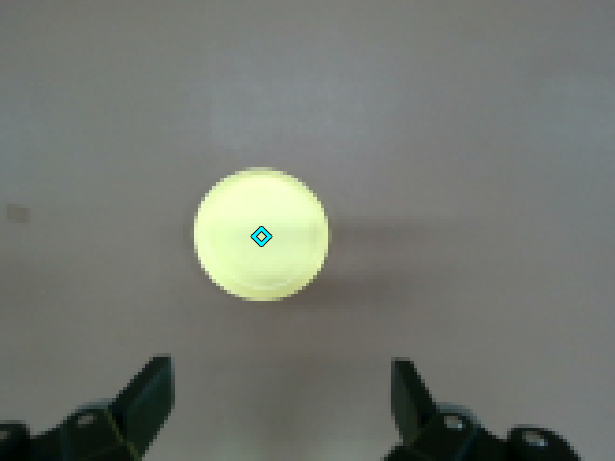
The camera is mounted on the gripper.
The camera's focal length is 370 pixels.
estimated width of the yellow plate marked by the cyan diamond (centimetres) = 18.8
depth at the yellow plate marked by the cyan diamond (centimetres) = 52.6
